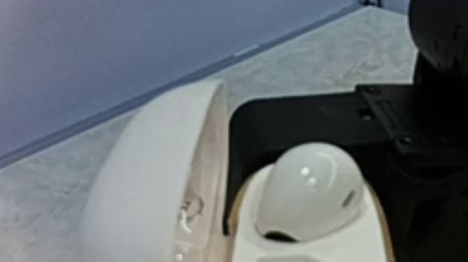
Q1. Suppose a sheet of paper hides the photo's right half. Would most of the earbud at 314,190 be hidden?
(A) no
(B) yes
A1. B

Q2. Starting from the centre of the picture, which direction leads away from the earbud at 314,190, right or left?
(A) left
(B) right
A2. A

